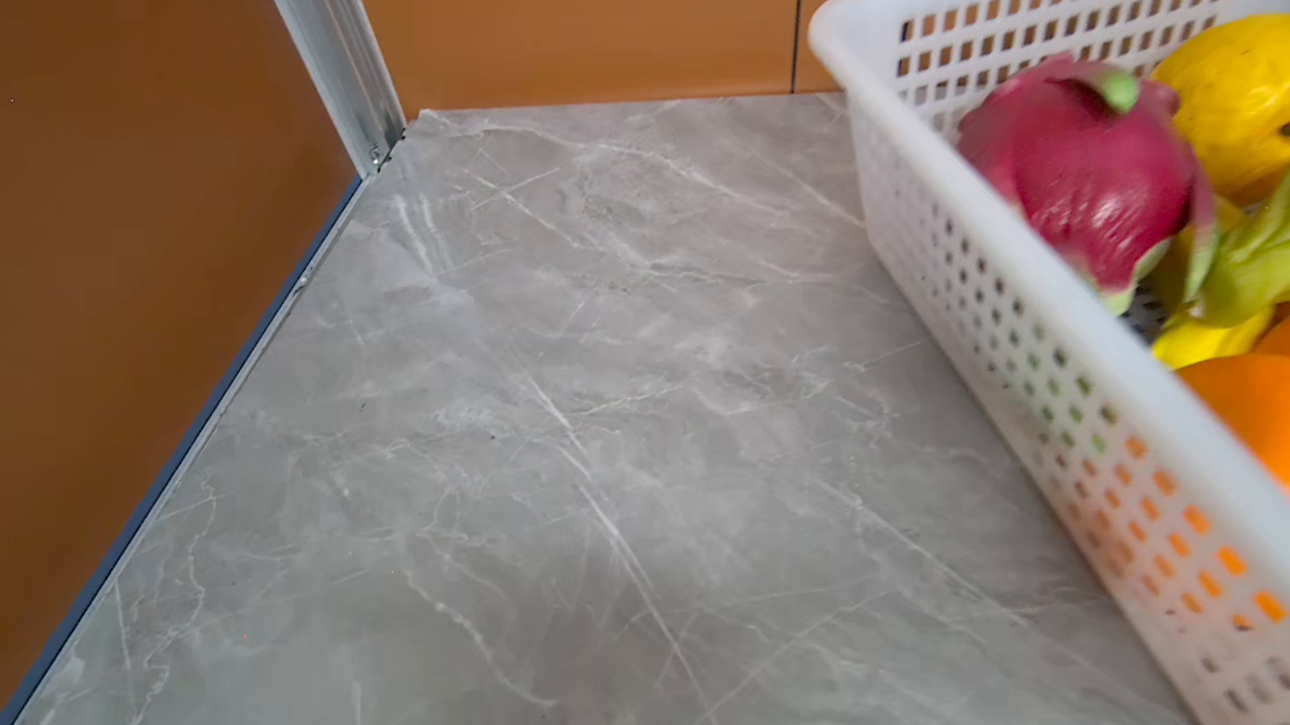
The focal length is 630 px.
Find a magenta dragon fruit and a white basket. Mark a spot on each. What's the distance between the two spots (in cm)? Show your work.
Magenta dragon fruit: pixel (1082, 159), depth ≈ 23.2 cm
White basket: pixel (1113, 499), depth ≈ 18.5 cm
Difference across the image ≈ 11.5 cm
Depth difference = 23.2 − 18.5 = 4.7 cm
Straight-line distance = √(difference across the image² + depth difference²) = √(11.5² + 4.7²) = 12.4 cm
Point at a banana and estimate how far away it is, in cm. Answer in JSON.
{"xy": [1208, 338], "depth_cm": 23.0}
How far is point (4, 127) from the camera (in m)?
0.27
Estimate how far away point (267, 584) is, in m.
0.26
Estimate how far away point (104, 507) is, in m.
0.30
